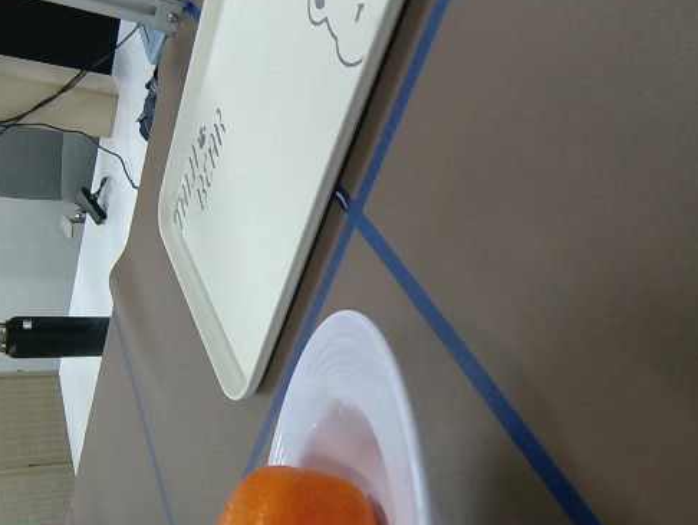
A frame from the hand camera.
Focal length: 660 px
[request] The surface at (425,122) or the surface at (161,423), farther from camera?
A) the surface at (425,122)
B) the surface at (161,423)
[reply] B
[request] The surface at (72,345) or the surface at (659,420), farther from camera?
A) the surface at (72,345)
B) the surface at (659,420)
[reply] A
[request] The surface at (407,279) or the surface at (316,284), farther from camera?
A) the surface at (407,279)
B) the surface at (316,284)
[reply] B
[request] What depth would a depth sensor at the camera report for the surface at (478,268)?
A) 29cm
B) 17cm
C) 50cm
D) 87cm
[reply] A
